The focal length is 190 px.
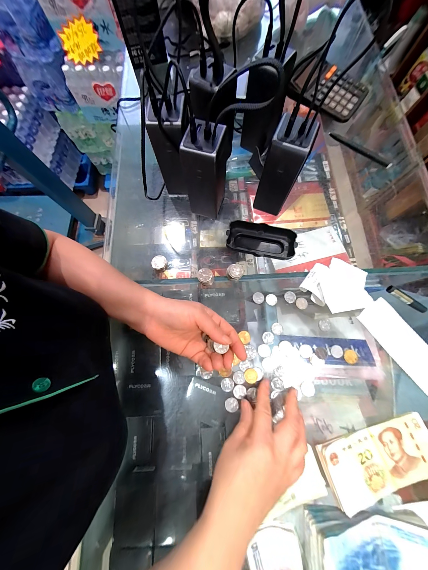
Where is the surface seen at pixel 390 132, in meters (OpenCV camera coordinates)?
(1.123, -0.968, 1.207)

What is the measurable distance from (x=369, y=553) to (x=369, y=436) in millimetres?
117

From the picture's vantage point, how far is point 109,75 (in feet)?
2.76

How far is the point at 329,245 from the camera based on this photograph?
1.674 feet

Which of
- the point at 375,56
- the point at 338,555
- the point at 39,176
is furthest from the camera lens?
the point at 375,56

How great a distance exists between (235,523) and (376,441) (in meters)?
0.21

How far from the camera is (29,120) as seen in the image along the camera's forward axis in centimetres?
108.1

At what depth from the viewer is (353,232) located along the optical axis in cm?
158.3

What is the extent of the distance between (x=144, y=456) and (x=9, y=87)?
1.84 metres

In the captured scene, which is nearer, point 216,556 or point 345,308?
point 216,556

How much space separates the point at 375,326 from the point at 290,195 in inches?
17.05

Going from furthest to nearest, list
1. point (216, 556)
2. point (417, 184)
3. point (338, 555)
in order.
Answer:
1. point (417, 184)
2. point (338, 555)
3. point (216, 556)

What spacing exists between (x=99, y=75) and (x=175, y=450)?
142.3 centimetres

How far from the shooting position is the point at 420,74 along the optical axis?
3.127ft

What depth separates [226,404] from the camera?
27.4 centimetres

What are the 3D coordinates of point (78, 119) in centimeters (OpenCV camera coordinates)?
(-74.0, -90.5, 104.2)

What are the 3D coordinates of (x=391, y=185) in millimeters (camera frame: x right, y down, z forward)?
(1102, -618, 1181)

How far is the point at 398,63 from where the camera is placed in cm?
108.4

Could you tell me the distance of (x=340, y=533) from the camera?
0.21 m

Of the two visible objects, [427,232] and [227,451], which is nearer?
[227,451]

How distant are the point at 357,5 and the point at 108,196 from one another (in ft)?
5.82

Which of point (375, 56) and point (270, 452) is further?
point (375, 56)

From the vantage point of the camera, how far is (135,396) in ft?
1.10
